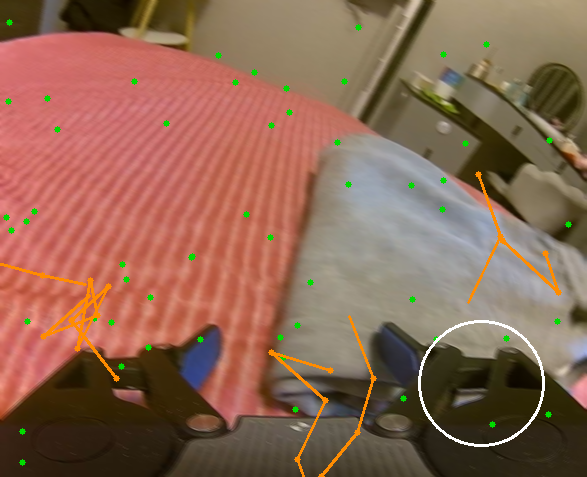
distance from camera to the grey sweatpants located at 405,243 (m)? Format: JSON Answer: {"answer_m": 0.193}
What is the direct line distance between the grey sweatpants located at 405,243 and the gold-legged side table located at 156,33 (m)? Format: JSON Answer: {"answer_m": 1.920}
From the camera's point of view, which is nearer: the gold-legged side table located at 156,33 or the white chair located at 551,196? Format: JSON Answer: {"answer": "white chair"}
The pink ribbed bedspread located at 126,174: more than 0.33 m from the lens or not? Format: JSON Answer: {"answer": false}
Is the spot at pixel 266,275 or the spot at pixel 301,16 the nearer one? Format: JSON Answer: {"answer": "spot at pixel 266,275"}
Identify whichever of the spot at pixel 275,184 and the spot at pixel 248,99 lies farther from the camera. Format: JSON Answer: {"answer": "spot at pixel 248,99"}
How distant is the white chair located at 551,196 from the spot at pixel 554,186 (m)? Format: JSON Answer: {"answer_m": 0.051}
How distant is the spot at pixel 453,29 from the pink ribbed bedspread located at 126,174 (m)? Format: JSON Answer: {"answer_m": 1.770}
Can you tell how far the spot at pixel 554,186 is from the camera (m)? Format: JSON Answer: {"answer_m": 1.042}
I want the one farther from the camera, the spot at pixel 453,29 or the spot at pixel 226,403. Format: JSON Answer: {"answer": "spot at pixel 453,29"}
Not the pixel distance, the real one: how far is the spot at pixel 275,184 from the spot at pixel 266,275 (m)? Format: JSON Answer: {"answer_m": 0.112}
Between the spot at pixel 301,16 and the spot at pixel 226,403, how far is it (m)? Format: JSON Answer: {"answer_m": 1.903}
